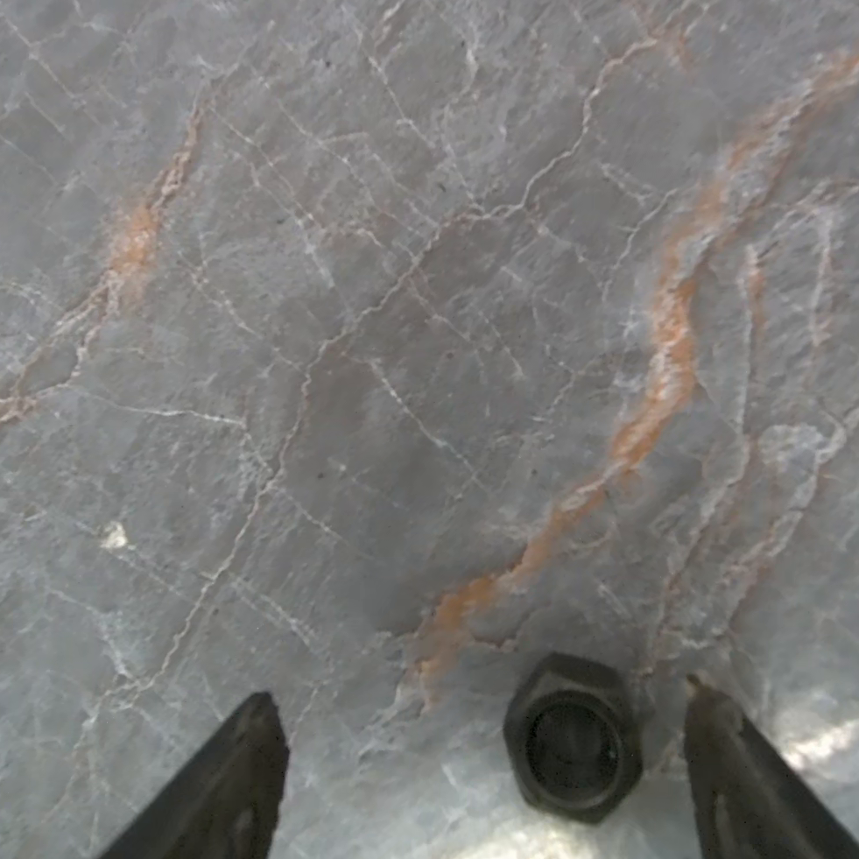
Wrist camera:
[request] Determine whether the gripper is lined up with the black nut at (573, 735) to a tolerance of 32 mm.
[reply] Yep.
